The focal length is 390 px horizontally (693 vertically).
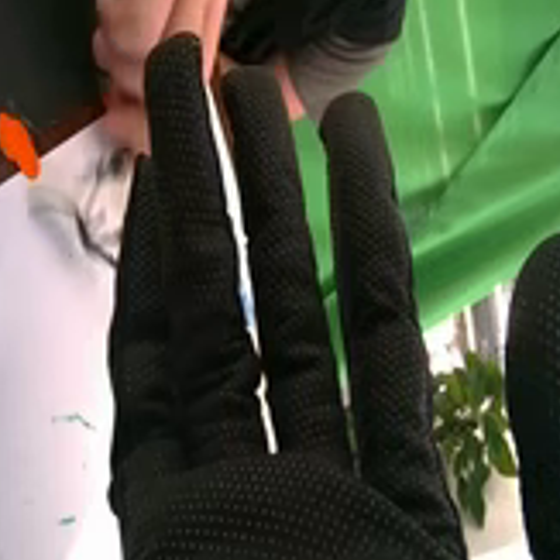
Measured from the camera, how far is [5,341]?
0.164 meters

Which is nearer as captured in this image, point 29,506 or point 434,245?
point 29,506

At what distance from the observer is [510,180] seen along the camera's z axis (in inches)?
52.87

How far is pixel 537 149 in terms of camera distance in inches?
50.63

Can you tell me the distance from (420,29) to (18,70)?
4.262 feet

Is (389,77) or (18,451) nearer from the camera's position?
(18,451)

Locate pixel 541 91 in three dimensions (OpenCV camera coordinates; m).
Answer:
(0.830, -0.338, 1.227)

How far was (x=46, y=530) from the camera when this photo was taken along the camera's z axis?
6.53 inches

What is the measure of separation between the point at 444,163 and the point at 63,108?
1345mm

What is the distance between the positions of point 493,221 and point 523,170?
137mm

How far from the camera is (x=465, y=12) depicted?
124.2 cm

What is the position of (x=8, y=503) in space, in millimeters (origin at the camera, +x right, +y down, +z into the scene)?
(-109, 50, 153)

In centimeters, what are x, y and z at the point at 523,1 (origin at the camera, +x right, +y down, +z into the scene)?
(76.1, -48.9, 120.5)

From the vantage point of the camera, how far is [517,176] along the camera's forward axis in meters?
1.333

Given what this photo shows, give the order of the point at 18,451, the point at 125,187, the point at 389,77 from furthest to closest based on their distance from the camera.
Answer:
the point at 389,77 → the point at 125,187 → the point at 18,451

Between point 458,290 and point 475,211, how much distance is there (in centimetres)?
17.9

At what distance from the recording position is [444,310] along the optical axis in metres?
1.494

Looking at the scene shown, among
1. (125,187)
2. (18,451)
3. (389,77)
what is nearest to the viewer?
(18,451)

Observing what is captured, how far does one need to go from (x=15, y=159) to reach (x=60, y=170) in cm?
2.6

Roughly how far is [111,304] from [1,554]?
0.323 feet

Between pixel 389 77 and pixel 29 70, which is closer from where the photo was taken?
pixel 29 70

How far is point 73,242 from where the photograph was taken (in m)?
0.211

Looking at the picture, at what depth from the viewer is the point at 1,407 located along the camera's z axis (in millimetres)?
158
